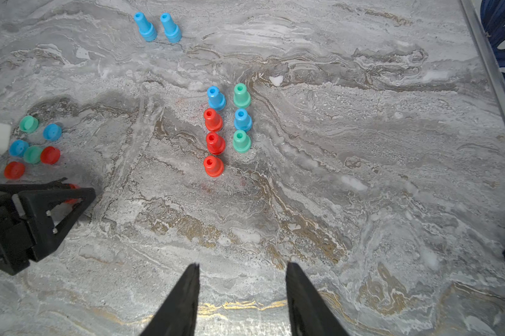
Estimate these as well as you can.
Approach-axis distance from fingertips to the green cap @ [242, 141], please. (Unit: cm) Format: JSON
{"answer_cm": 18.8}
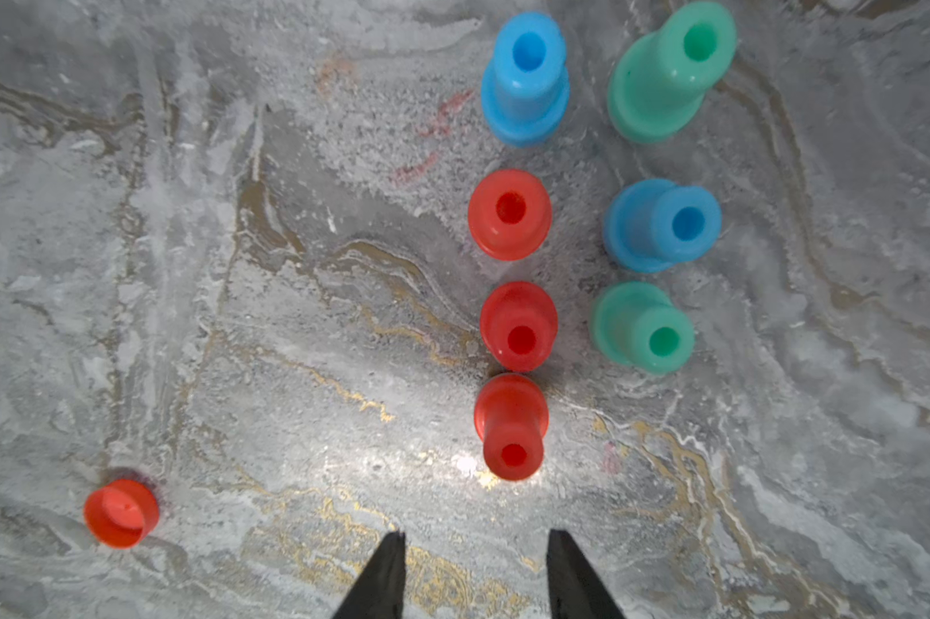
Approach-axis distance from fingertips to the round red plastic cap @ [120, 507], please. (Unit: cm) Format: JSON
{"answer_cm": 5.2}
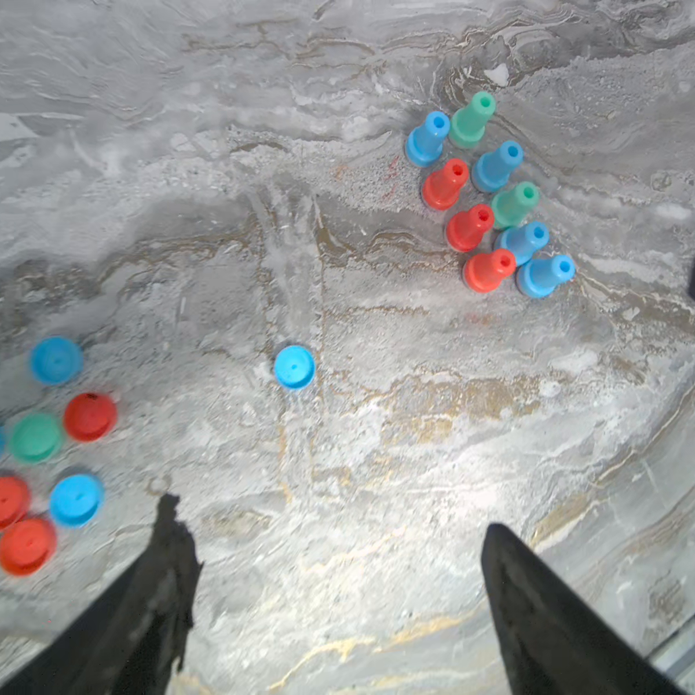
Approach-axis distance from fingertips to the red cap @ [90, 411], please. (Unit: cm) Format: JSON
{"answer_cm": 12.0}
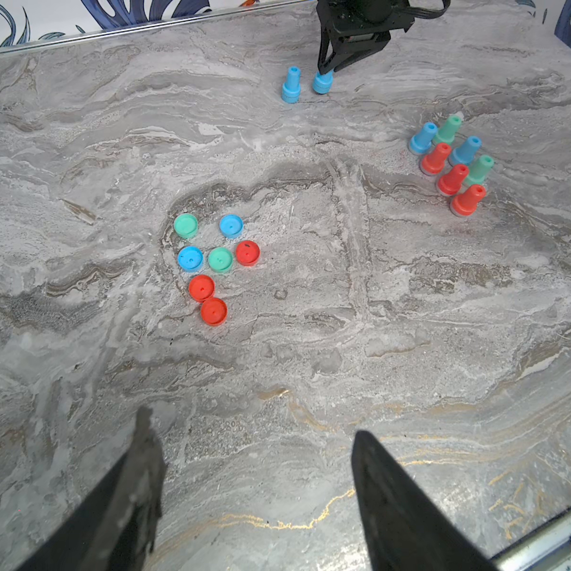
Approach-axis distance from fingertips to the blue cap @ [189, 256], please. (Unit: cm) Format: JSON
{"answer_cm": 24.8}
